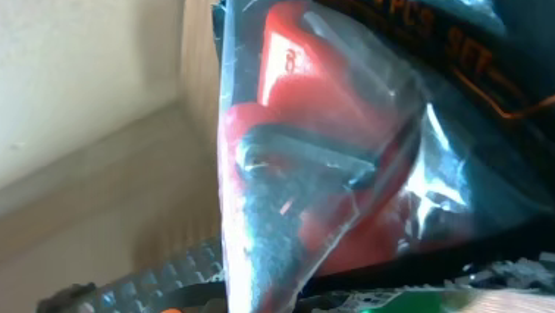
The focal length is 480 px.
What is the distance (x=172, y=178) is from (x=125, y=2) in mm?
465

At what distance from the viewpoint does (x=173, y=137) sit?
86.5 cm

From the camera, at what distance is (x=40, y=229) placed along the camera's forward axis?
0.796m

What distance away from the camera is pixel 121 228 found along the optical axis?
0.822m

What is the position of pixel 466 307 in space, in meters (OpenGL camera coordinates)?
(0.102, -0.082, -0.265)

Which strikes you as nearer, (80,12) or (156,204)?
(80,12)

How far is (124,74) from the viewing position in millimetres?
599

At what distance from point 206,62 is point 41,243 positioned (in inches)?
19.59

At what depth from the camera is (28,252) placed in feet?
2.582

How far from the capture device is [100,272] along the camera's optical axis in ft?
2.639

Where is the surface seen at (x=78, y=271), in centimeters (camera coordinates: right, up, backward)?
(-34.0, -19.5, -79.8)

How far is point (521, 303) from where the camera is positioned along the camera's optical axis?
0.218 meters

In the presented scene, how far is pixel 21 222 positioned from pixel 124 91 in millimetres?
328

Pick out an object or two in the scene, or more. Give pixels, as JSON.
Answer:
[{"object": "hex wrench packet", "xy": [334, 156]}]

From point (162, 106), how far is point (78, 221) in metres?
0.246

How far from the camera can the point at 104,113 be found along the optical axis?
71.0 cm

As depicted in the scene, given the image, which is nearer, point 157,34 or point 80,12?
point 80,12
